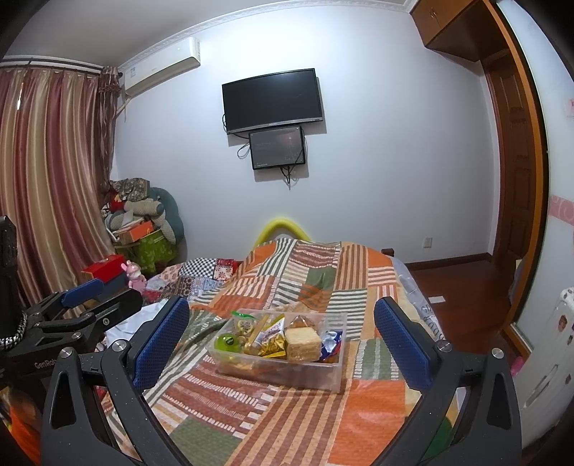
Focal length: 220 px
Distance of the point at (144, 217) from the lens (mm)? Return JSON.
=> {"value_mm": 1643}
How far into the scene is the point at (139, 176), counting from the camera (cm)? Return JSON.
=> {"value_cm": 182.5}
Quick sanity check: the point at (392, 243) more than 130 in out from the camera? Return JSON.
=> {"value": false}
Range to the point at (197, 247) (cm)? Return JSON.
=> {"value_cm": 195.2}
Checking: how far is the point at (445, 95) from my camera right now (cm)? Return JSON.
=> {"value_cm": 119.5}
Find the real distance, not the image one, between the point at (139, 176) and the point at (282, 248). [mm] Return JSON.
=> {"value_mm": 1782}
